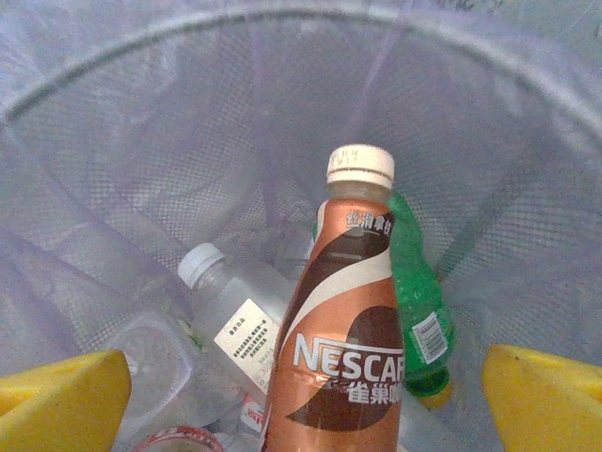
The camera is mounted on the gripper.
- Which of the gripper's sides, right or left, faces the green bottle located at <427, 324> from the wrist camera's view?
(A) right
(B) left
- (A)
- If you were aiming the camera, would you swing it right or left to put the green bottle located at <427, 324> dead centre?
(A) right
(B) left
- (A)
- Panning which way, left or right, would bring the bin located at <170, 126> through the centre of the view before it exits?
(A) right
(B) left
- (B)
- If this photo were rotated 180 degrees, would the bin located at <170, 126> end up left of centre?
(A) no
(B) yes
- (A)
